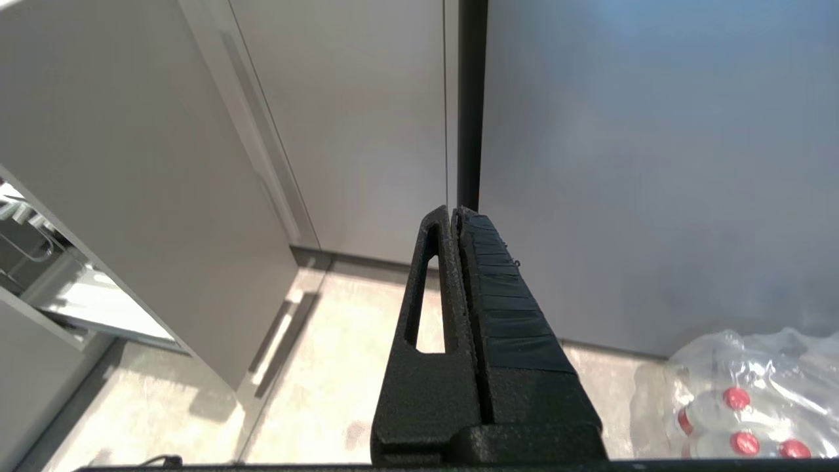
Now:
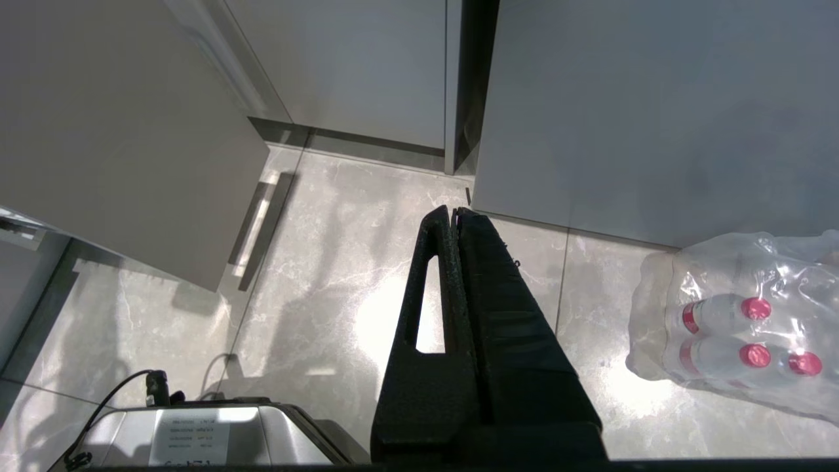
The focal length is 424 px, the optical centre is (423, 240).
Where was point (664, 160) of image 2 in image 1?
[627, 265]
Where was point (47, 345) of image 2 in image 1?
[60, 451]
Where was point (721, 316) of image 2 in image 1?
[709, 409]
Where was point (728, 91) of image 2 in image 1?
[656, 205]
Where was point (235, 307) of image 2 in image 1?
[249, 413]
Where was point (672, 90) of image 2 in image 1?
[616, 205]
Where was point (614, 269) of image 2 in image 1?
[609, 378]
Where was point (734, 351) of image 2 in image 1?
[725, 443]
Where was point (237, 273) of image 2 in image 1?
[255, 380]
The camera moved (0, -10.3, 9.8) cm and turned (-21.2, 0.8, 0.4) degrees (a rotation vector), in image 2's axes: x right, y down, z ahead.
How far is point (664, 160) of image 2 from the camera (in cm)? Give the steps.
Match in image 1: (627, 265)
Lens distortion: small
With the camera's turn undone = (627, 265) rotated by (21.2, -0.8, -0.4) degrees = (629, 103)
Shift in y = 103 − 160 = -57 px
Pixels from centre = 103 − 240 = -137 px
Depth = (focal length × move down − pixels from centre × move ahead) / shift = (424 × (-10.3) − (-137) × 9.8) / (-57) = (-4367.2 − (-1342.6)) / (-57) = -3024.6 / (-57) = 53.1 cm
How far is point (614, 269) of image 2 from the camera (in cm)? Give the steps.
Match in image 1: (609, 378)
Lens distortion: small
With the camera's turn undone = (609, 378) rotated by (21.2, -0.8, -0.4) degrees = (594, 215)
Shift in y = 215 − 269 = -54 px
Pixels from centre = 215 − 240 = -25 px
Depth = (focal length × move down − pixels from centre × move ahead) / shift = (424 × (-10.3) − (-25) × 9.8) / (-54) = (-4367.2 − (-245)) / (-54) = -4122.2 / (-54) = 76.3 cm
